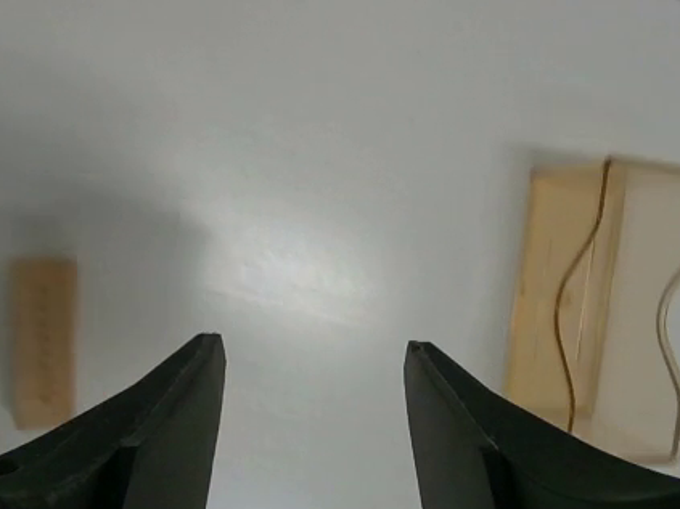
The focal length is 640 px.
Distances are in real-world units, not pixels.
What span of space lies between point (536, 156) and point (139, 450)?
1.117ft

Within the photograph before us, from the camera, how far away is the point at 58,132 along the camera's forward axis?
0.290m

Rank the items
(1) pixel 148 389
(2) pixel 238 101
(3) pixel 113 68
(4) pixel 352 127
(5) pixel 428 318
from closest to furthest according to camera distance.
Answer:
(1) pixel 148 389 → (3) pixel 113 68 → (2) pixel 238 101 → (4) pixel 352 127 → (5) pixel 428 318

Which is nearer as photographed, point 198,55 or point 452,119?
point 198,55

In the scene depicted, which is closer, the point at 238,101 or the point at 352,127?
the point at 238,101

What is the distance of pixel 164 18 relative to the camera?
0.301 m

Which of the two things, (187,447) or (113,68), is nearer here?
(187,447)

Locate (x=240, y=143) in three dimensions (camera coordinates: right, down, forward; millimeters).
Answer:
(-51, -56, 319)

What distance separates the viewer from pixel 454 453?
0.092 m

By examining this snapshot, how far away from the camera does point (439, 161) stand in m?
0.358

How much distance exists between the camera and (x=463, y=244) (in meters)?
0.368

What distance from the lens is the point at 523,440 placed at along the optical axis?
0.279 feet

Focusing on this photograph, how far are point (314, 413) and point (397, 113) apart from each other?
0.559 ft

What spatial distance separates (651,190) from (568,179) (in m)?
0.061

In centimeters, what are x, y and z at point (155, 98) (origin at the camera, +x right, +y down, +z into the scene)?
(-9.0, -7.5, 30.3)

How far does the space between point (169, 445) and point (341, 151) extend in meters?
0.259

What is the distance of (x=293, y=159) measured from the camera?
32.9 cm

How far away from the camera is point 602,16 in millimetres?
381

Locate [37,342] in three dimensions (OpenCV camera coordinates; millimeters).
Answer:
(-132, 38, 270)

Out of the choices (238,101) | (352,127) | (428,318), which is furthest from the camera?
(428,318)

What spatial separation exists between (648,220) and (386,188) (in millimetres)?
180

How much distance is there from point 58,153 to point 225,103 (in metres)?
0.083

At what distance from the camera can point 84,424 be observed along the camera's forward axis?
3.51 inches
